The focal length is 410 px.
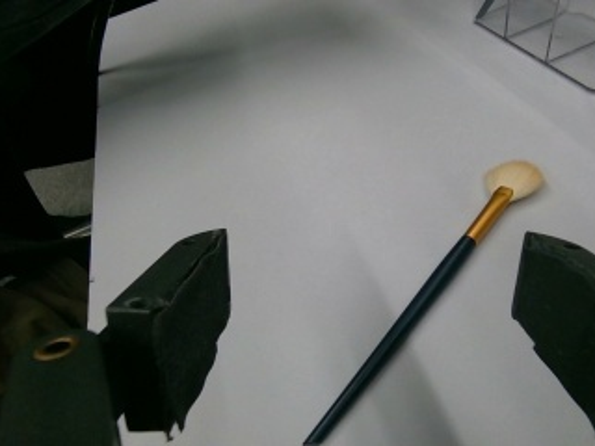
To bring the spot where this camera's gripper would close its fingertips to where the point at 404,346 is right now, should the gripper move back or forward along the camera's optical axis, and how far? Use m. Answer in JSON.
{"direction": "forward", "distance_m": 0.048}

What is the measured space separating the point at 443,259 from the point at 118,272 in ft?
0.572

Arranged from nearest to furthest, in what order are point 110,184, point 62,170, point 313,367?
1. point 313,367
2. point 110,184
3. point 62,170

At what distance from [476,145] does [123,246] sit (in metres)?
0.211

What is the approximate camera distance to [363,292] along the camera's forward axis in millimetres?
180

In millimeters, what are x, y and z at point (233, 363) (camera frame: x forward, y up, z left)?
(177, -61, 27)

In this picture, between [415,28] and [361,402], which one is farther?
[415,28]

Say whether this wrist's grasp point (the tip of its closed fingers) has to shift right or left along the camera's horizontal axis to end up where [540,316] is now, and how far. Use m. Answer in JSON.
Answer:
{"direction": "right", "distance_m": 0.035}

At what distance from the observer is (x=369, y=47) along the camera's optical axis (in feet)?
1.038

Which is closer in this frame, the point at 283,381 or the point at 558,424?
the point at 558,424

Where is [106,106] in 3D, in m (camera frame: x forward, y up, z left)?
(0.367, 0.102, 0.166)

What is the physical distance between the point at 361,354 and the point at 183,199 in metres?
0.152

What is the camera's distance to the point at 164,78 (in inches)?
14.75

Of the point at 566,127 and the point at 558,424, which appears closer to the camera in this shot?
the point at 558,424

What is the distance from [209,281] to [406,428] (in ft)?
0.326

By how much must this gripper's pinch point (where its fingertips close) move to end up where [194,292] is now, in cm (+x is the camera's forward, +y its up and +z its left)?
(-3.2, -0.7, 3.8)

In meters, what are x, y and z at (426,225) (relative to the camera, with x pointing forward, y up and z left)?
(0.193, -0.001, -0.063)

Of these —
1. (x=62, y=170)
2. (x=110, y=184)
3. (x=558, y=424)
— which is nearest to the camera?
(x=558, y=424)

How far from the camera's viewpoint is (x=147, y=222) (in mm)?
254

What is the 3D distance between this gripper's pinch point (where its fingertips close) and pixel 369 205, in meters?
0.104

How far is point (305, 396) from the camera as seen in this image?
15.8cm

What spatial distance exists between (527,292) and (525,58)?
0.228m

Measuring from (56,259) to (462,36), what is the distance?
0.400m

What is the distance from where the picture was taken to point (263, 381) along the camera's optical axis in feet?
0.550

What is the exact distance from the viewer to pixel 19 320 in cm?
30.8

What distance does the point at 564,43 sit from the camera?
0.247 m

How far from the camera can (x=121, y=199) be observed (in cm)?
27.6
